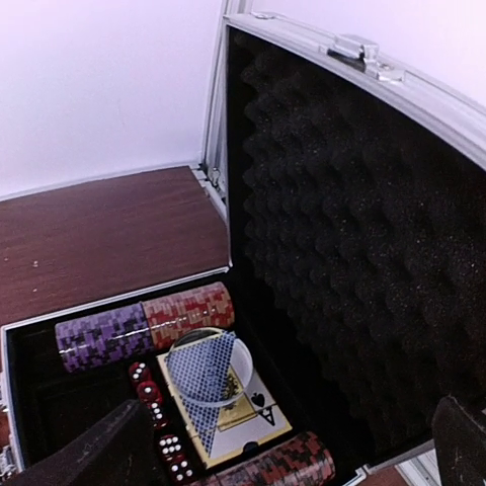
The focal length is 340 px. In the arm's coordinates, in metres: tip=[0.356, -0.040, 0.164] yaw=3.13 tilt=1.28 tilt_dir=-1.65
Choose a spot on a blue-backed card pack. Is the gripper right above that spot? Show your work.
Blue-backed card pack: pixel (207, 390)
Going straight down, the gripper lands: below the picture
Error right in the picture ≈ -0.035 m
Error up in the picture ≈ 0.064 m
Picture right, in the arm's axes = (cos(yaw), sin(yaw)) = (cos(3.13), sin(3.13)) = (-1.000, 0.012)
Picture up, in the arm's axes = (-sin(yaw), cos(yaw)) = (-0.012, -1.000)
Move = error right × picture right + error up × picture up = -0.035 × (-1.000, 0.012) + 0.064 × (-0.012, -1.000) = (0.034, -0.064) m
Target = tip + move = (0.356, -0.040) + (0.034, -0.064) = (0.390, -0.104) m
Distance to move = √(0.034² + (-0.064)²) = 0.072 m
Lined up (within 0.02 m)? 0.072 ≥ 0.02, so no
